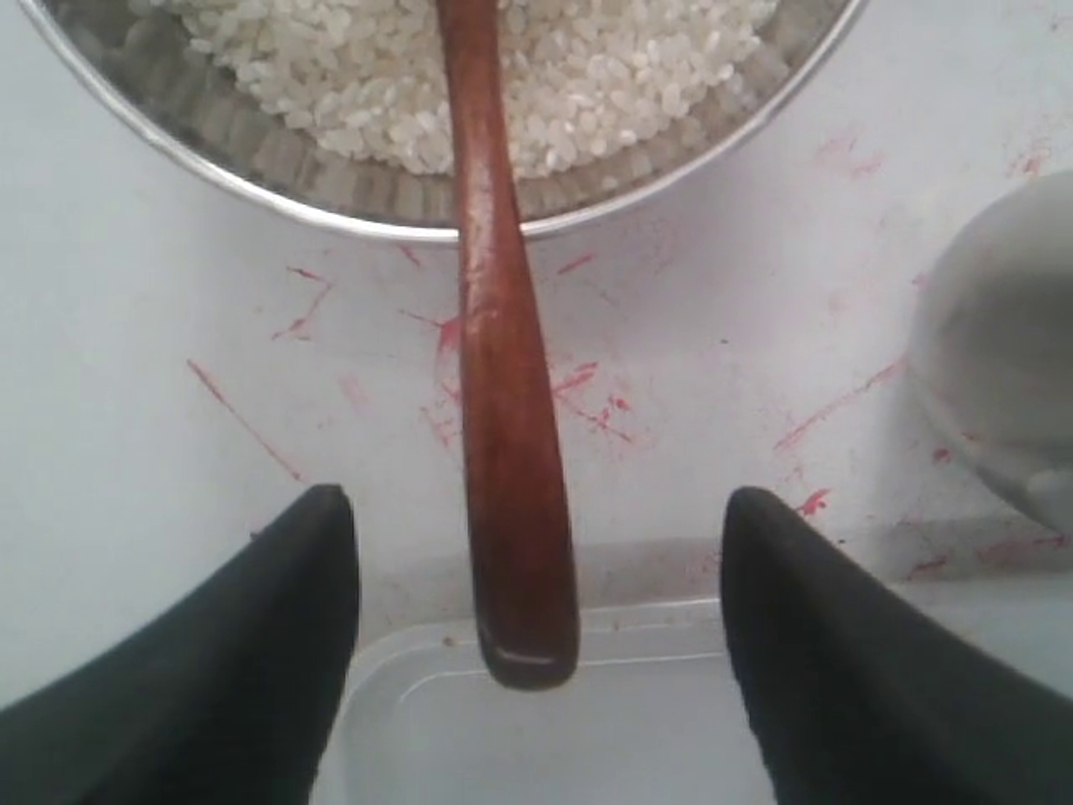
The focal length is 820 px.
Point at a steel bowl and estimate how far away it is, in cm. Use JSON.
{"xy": [203, 126], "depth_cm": 12.9}
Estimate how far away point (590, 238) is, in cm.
19.4
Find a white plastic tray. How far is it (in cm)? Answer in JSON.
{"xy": [505, 738], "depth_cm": 21.0}
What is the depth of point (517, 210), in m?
0.121
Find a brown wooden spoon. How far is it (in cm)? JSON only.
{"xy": [505, 386], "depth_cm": 11.5}
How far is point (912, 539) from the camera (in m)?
0.206
